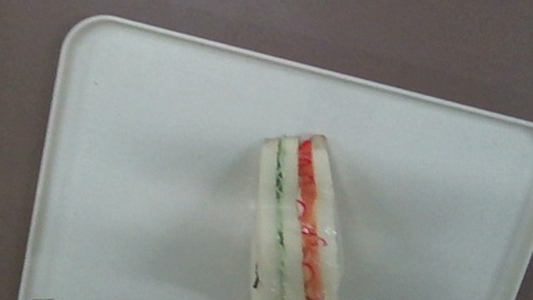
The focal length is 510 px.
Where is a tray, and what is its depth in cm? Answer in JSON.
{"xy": [162, 115], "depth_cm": 38.5}
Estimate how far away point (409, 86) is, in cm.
37.7
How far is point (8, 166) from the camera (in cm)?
39.6
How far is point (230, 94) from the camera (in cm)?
38.1
